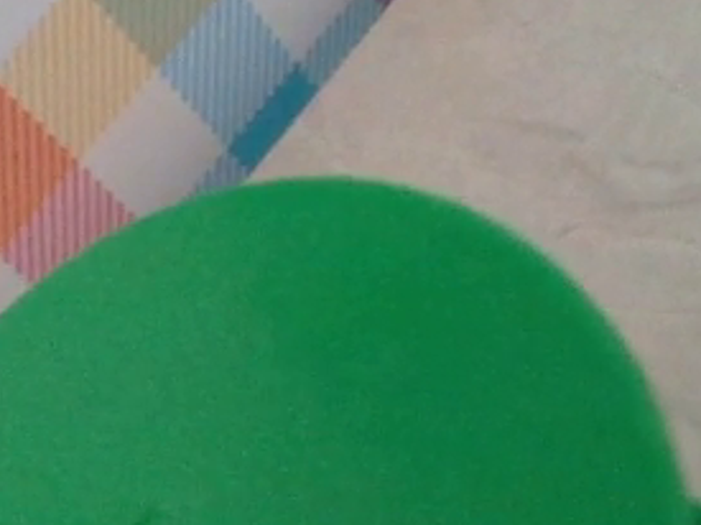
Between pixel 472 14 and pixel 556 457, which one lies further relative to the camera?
pixel 472 14

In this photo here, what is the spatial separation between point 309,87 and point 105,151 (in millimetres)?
182

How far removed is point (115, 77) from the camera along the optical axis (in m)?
0.692

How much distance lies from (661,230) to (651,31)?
0.463ft

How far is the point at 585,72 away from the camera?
0.581m

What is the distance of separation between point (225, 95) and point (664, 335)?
40.9cm

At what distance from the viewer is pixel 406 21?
711 millimetres

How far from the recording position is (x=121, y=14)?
68.2cm

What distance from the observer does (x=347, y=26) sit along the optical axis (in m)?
0.809

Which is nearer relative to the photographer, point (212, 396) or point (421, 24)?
point (212, 396)

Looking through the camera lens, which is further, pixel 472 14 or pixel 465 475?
pixel 472 14

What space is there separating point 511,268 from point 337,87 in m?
0.662

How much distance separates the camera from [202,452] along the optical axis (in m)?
0.053

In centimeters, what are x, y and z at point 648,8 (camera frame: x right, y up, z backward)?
(16.2, 14.0, -58.5)

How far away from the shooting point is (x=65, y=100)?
67.2 centimetres

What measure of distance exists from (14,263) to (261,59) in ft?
0.796

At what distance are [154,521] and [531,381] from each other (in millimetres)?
21

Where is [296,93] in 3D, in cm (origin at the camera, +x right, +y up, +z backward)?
(-4.4, 13.3, -79.3)

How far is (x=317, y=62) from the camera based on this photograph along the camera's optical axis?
0.798 m

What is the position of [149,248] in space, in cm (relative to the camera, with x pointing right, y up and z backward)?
(-1.2, 0.1, -5.9)

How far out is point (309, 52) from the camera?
0.791m
